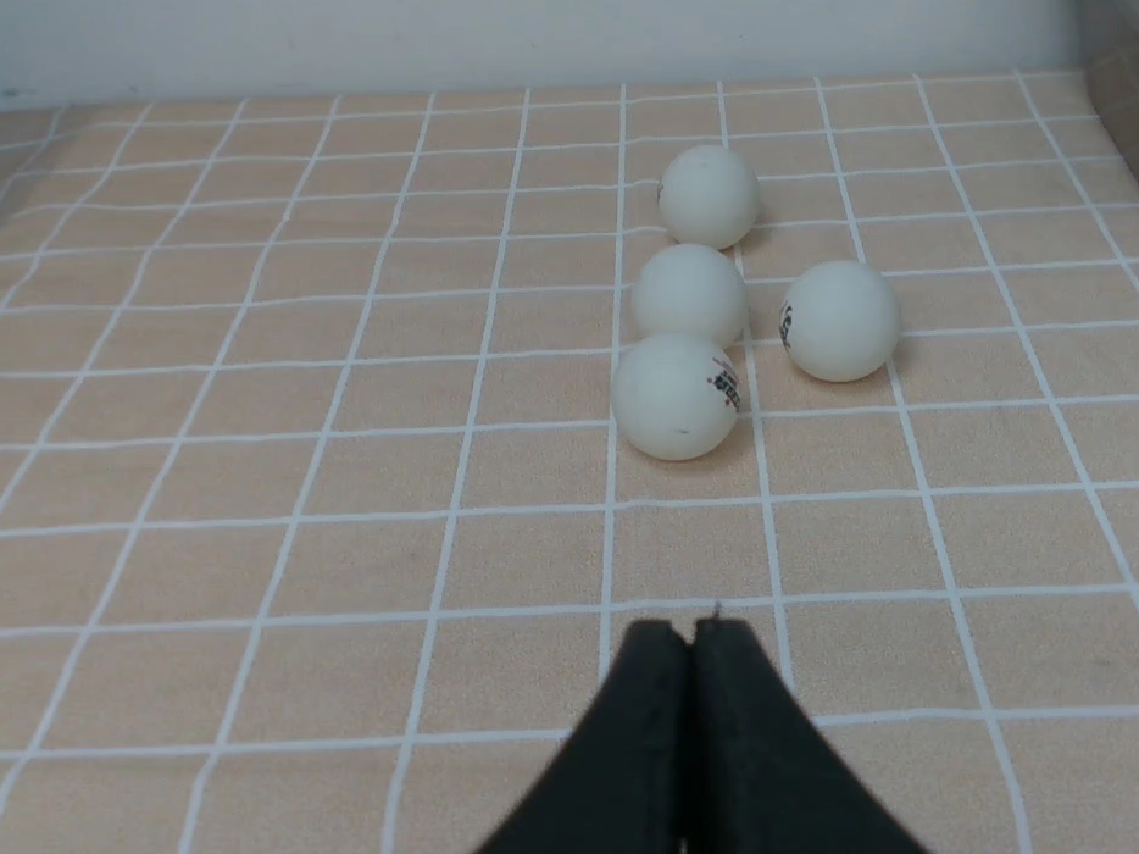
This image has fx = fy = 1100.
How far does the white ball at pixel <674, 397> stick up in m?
about 0.036 meters
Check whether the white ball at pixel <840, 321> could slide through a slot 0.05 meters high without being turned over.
yes
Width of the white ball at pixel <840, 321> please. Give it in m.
about 0.039 meters
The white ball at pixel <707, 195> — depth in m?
about 0.424 meters
